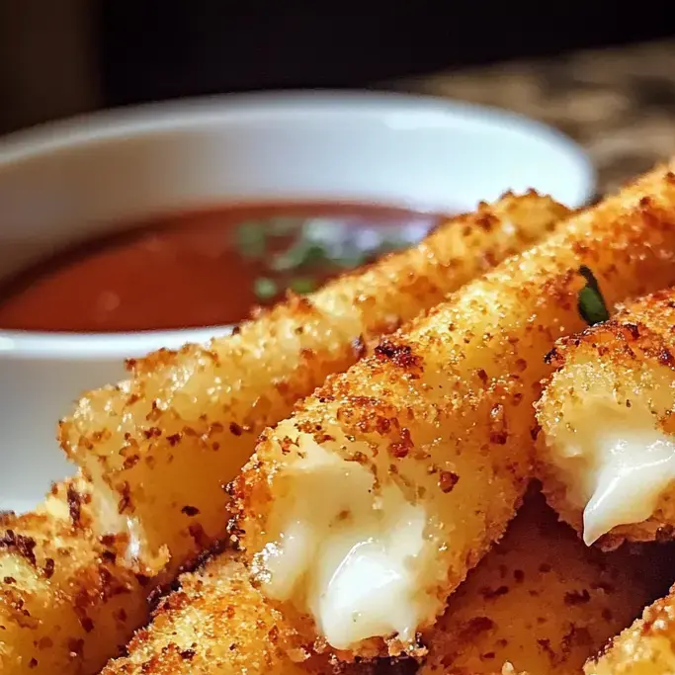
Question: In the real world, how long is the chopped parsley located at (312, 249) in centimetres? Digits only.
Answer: 3.0

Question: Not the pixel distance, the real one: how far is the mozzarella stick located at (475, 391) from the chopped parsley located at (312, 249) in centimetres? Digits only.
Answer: 13.2

